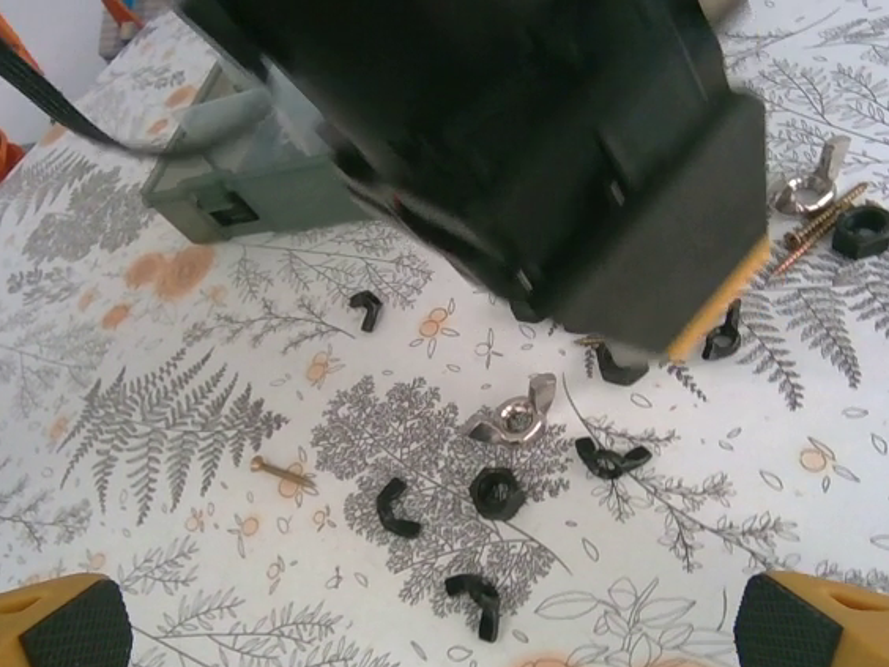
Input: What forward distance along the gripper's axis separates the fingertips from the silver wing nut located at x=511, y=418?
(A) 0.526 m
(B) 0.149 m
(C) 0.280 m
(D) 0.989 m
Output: B
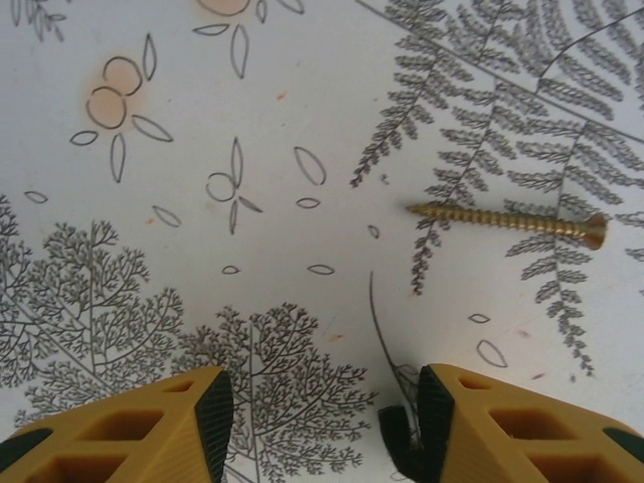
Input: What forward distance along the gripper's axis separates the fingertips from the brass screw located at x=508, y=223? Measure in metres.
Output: 0.008 m
